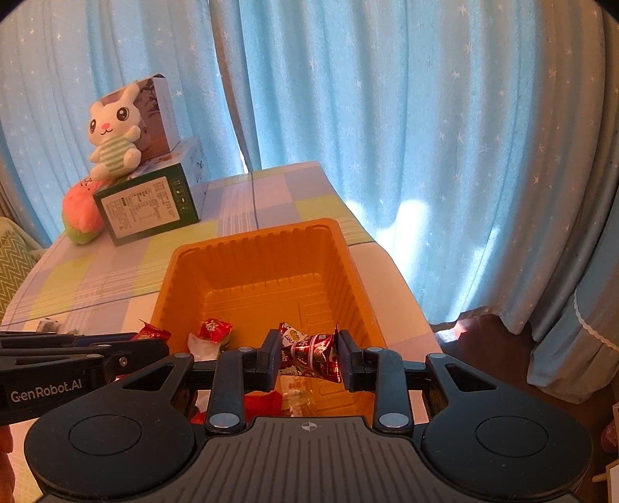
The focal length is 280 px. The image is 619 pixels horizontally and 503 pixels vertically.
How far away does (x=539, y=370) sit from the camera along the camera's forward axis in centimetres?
82.2

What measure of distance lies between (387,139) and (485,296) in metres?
0.781

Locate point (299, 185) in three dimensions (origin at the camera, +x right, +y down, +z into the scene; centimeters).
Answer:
(-1.7, -17.6, 60.6)

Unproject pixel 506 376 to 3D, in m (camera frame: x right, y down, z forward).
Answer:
(0.811, 0.442, 0.921)

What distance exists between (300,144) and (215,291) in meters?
0.533

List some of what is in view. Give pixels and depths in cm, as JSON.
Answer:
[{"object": "green printed carton", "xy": [149, 211], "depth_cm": 49.3}, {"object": "white plush rabbit", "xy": [112, 136], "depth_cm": 41.9}, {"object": "shiny dark-red twisted-wrapper candy", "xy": [313, 352], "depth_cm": 12.9}]

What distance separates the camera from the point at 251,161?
0.737 m

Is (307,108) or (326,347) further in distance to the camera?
(307,108)

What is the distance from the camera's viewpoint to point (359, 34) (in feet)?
1.725

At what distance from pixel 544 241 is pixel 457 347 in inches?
21.94

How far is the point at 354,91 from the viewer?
63.0 centimetres

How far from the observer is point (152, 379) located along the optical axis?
0.074 metres

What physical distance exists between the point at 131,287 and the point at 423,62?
811 millimetres

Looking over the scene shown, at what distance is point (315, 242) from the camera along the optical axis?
365mm

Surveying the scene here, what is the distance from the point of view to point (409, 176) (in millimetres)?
768

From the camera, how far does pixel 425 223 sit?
855 millimetres

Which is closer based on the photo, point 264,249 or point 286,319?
point 286,319

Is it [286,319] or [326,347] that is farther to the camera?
[286,319]
